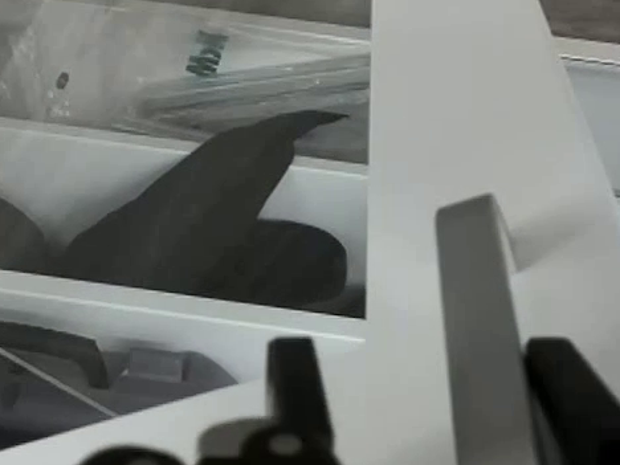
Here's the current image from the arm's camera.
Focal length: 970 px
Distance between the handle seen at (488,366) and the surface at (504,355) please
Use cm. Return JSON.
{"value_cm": 0.3}
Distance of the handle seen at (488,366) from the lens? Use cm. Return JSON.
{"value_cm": 16.6}
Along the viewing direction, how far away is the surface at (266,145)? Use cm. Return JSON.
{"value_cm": 99.3}
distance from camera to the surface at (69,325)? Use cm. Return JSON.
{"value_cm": 73.2}
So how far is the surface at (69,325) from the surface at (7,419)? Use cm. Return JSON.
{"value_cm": 8.9}
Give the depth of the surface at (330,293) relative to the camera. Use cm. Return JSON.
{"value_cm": 90.3}
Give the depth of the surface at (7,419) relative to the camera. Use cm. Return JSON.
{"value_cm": 68.0}
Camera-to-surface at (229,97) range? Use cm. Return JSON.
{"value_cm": 122.0}
